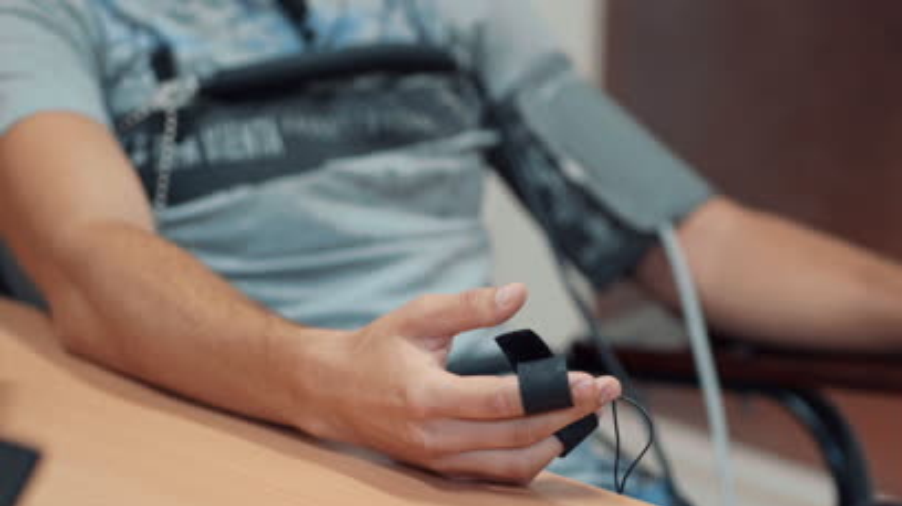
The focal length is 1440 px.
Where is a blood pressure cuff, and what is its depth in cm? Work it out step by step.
Position in the image: (589, 171)
Edges: (514, 85), (653, 244)
Span in the image = √((653 − 514)² + (244 − 85)²) = 211 px
Physical span ≈ 16.0 cm
Depth = focal length × physical span ÷ span in the image = 1440 × 16.0 ÷ 211 = 109.2 cm
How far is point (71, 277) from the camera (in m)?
0.811
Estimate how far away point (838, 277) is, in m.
1.021
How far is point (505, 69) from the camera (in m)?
1.092
